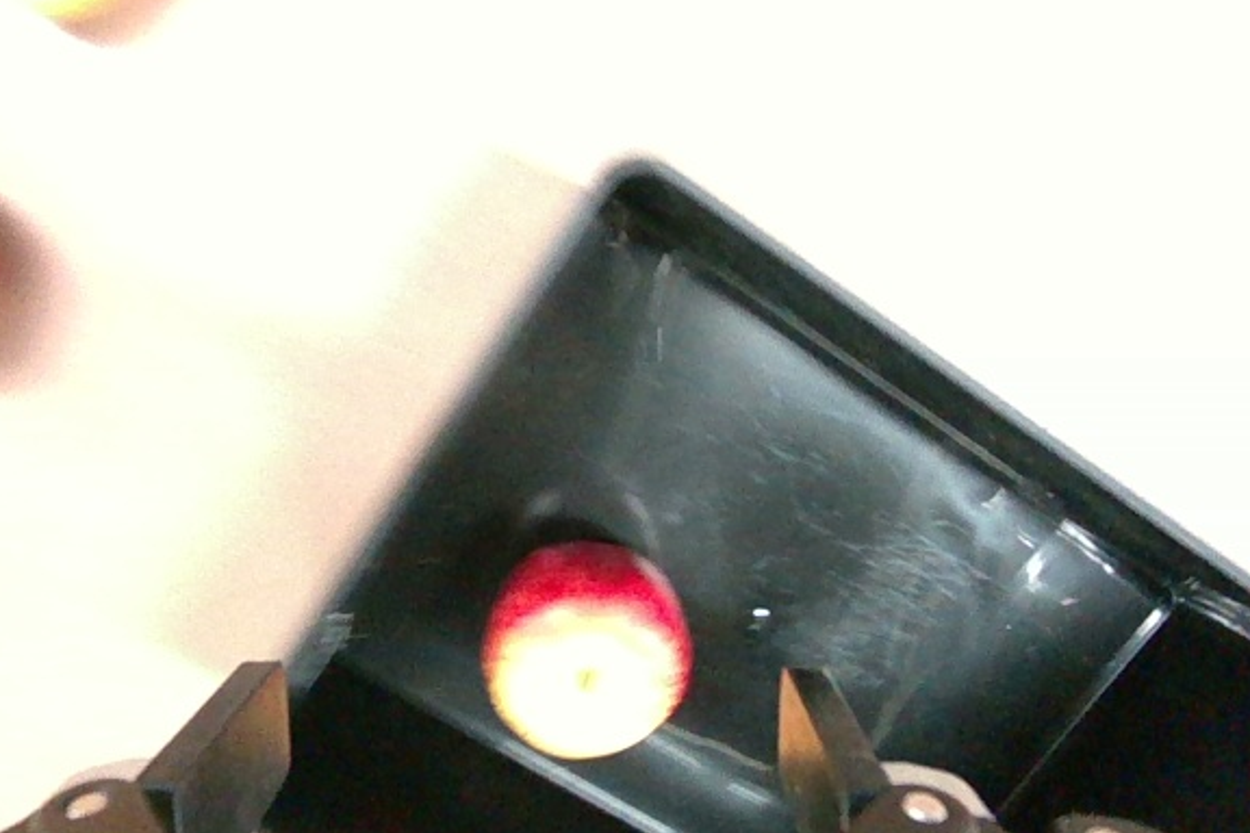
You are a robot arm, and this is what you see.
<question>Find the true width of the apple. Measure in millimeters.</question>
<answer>approx. 74 millimetres</answer>
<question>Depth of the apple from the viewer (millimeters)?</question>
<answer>approx. 286 millimetres</answer>
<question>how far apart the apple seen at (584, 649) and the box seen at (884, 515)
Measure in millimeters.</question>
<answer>approx. 142 millimetres</answer>
